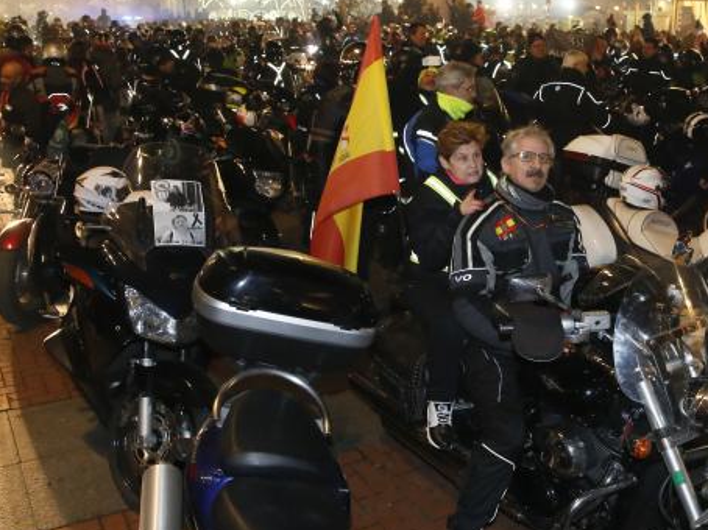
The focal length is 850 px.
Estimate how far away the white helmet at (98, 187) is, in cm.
548.0
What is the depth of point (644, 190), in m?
5.188
